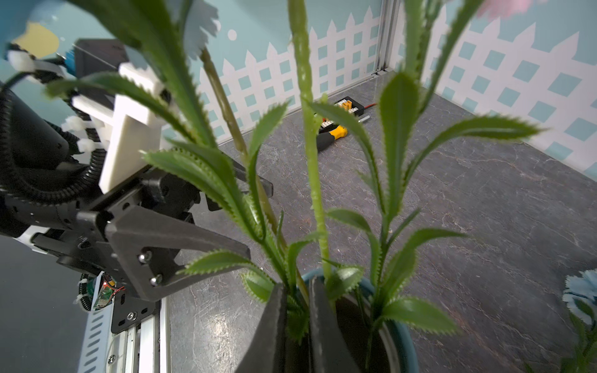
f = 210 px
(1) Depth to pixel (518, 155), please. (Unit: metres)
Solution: The camera is 0.40 metres from pixel (518, 155).
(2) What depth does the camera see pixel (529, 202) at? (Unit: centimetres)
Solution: 34 centimetres or so.
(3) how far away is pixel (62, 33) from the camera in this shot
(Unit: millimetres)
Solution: I'd say 377 millimetres.
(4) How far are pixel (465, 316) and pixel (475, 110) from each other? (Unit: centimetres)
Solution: Estimated: 46 centimetres.
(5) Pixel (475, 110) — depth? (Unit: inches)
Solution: 20 inches.
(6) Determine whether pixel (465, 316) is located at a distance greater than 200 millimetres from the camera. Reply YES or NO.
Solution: YES
